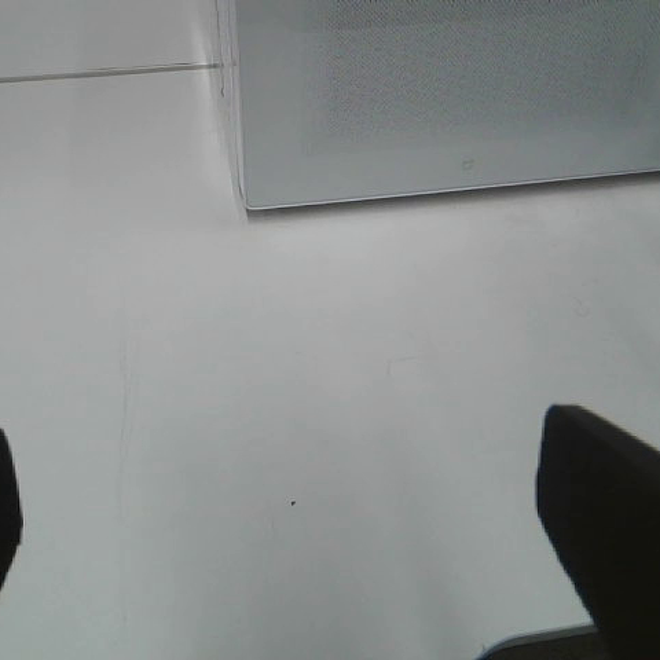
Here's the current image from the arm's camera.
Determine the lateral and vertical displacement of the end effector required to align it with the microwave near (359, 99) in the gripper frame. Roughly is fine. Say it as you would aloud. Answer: Six centimetres right; four centimetres up
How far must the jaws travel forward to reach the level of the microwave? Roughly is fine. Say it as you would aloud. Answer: Thirty-eight centimetres
